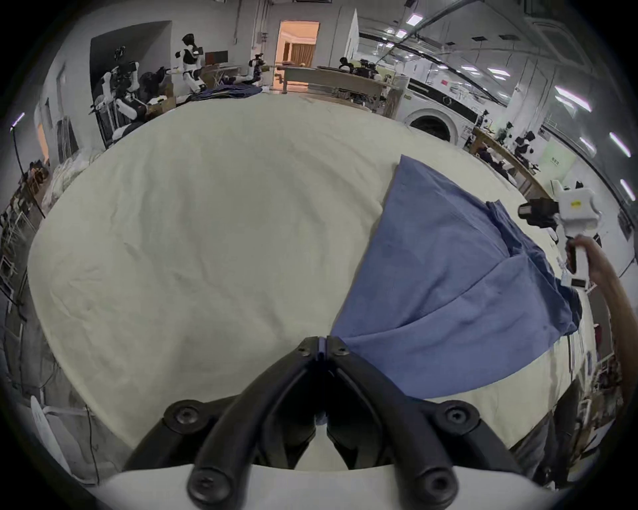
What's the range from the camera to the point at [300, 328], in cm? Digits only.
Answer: 13.1
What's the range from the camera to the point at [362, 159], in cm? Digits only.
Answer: 30.4
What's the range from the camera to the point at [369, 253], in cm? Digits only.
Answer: 17.7
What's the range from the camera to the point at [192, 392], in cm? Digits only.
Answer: 8.8
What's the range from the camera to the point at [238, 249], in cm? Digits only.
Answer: 15.9
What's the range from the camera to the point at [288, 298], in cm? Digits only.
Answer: 14.2
